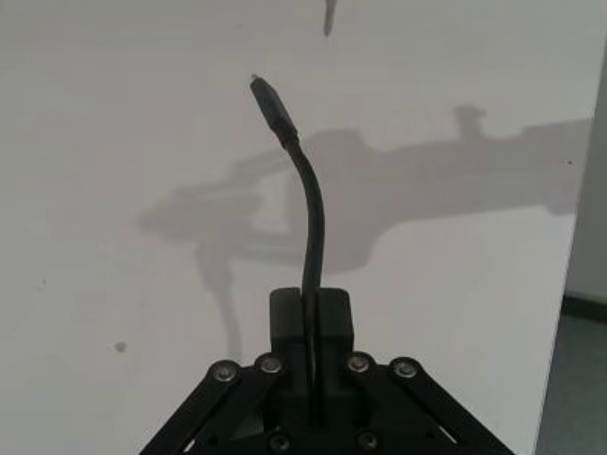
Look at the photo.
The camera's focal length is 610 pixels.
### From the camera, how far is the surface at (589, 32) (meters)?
About 0.373 meters from the camera.

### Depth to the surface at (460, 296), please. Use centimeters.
Roughly 25.9 centimeters.

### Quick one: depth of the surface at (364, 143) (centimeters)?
About 33.5 centimeters.

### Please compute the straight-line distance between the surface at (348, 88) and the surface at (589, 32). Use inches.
I'd say 5.9 inches.

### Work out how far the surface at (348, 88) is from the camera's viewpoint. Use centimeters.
Roughly 37.1 centimeters from the viewpoint.

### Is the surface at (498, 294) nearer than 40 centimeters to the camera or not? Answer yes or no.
Yes

